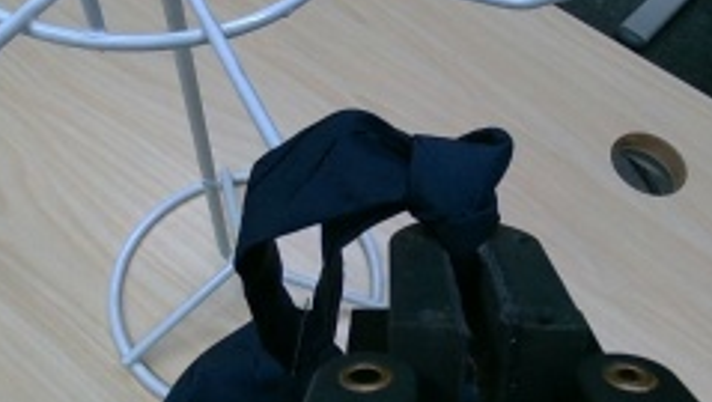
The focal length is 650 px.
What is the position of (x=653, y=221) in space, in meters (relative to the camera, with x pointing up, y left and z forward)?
(-0.012, -0.178, 0.374)

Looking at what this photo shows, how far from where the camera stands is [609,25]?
4.596 feet

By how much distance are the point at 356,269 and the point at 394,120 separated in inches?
4.21

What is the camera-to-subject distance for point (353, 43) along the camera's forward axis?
0.440 metres

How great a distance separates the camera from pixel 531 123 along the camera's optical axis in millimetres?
410

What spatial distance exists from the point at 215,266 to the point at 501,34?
0.257m

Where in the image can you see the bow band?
[338, 198]

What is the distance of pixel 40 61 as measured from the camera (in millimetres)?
415

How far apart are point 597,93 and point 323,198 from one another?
376 mm

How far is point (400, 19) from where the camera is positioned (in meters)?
0.456

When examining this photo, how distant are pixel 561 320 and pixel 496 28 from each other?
41.2 centimetres

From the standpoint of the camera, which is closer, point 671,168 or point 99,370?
point 99,370

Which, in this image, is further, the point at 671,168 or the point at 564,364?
the point at 671,168

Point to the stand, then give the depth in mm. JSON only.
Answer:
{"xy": [195, 99], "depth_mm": 224}

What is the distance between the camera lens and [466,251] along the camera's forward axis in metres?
0.100

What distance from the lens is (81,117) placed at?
0.392 m

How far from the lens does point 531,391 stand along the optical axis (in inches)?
2.97

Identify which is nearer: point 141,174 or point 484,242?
point 484,242

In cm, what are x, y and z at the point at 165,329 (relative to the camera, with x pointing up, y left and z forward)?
(-6.0, 8.9, 30.8)
